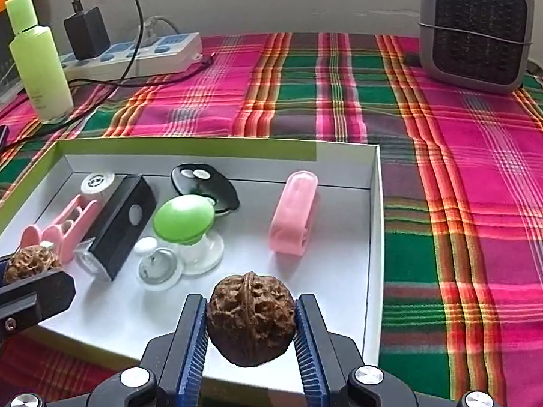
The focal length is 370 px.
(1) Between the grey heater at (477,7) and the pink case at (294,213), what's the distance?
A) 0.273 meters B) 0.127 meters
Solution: A) 0.273 meters
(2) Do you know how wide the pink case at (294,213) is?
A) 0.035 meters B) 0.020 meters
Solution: B) 0.020 meters
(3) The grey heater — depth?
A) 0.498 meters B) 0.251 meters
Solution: B) 0.251 meters
